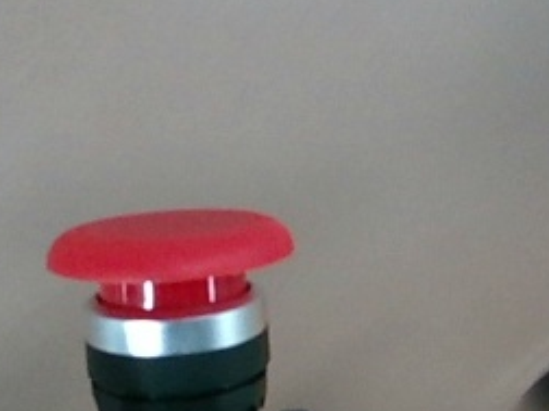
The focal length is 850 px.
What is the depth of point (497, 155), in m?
0.35
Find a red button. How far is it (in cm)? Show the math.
Position in the image: (171, 253)
Endpoints: (53, 269), (284, 258)
Apparent span = √((284 − 53)² + (269 − 258)²) = 231 px
Actual span ≈ 3.8 cm
Distance from the camera = focal length × actual span ÷ apparent span = 850 × 3.8 ÷ 231 = 14.0 cm
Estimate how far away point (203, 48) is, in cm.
34.3
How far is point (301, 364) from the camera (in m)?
0.37
